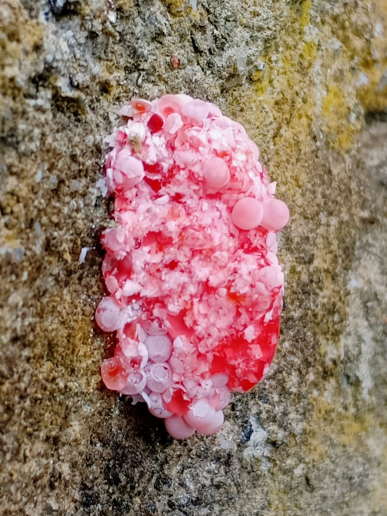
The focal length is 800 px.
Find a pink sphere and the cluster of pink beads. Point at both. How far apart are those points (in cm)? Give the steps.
Pink sphere: at (215, 173), depth ≈ 6.4 cm
Cluster of pink beads: at (188, 263), depth ≈ 6.5 cm
Difference in the image plane ≈ 0.7 cm
Depth difference = 6.5 - 6.4 = 0.1 cm
Straight-line distance = √(difference in the image plane² + depth difference²) = √(0.7² + 0.1²) = 0.7 cm
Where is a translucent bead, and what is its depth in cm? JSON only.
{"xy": [247, 213], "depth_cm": 6.5}
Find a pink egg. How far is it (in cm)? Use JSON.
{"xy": [127, 170], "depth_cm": 6.3}
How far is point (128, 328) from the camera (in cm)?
6.6
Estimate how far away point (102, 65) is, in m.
0.065
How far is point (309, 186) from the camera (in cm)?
8.5
